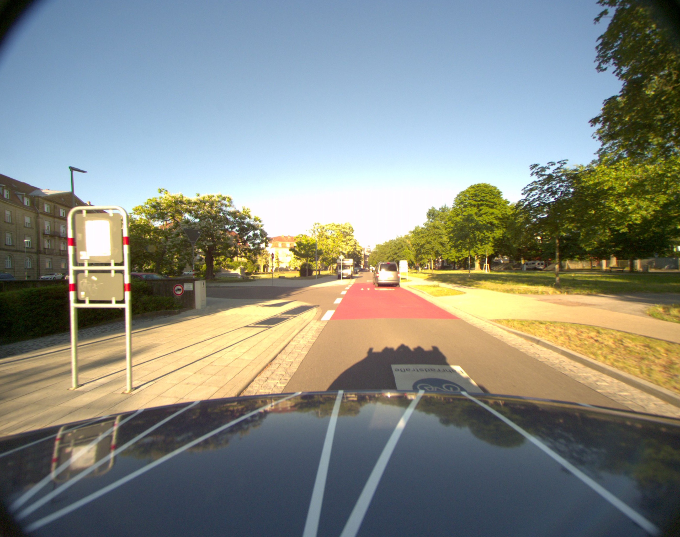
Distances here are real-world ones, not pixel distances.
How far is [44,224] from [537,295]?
82494 millimetres

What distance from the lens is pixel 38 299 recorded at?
26.9 ft

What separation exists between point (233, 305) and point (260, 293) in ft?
17.9

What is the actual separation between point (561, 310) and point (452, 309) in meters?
3.22

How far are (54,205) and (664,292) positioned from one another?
90.7 metres

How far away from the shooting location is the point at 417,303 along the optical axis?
10.5 m

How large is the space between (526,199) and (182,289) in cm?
1602

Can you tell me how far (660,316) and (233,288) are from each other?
2233 cm

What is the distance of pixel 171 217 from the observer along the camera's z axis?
30446 millimetres

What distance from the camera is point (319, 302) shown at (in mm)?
10967

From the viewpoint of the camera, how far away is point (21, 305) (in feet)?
27.4

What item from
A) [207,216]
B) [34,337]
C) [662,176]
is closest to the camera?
[34,337]

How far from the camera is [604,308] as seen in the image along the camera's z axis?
769cm

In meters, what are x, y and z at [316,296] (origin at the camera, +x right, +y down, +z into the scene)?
(-1.39, 1.42, 13.54)

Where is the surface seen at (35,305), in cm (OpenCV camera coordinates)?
(-1050, 116, 820)

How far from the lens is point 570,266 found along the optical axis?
55.7 m

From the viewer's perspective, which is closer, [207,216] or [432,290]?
[432,290]

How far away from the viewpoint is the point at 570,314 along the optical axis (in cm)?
721

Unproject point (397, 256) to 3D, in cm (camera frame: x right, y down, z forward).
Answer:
(1386, -364, 5945)

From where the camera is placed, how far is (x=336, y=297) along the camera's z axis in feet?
40.9

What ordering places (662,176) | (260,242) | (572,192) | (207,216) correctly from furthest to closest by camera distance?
(260,242) > (207,216) > (662,176) > (572,192)

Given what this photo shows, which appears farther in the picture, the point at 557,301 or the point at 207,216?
the point at 207,216
